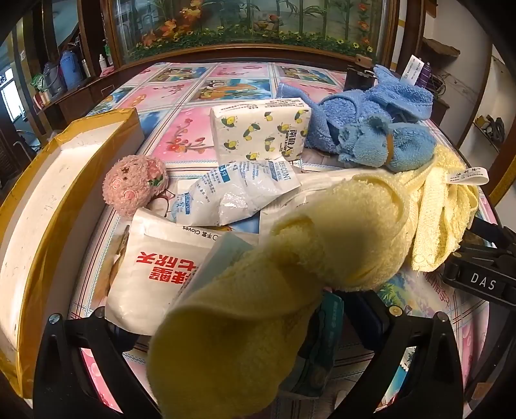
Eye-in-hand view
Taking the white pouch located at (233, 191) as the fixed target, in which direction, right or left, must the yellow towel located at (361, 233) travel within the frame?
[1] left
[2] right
1
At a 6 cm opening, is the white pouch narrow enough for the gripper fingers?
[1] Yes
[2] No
1
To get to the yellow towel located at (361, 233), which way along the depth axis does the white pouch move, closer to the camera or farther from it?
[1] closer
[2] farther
1
